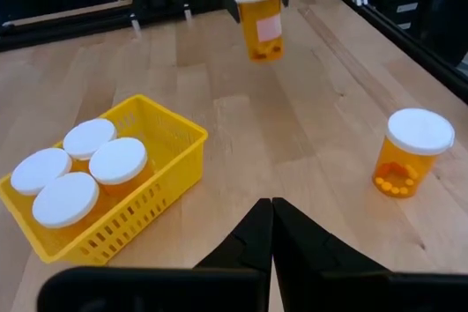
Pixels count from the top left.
Where would the pill bottle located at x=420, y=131 be in the camera's coordinate system (x right, y down, z forward)? Give x, y, z in millimetres. (135, -22, 207)
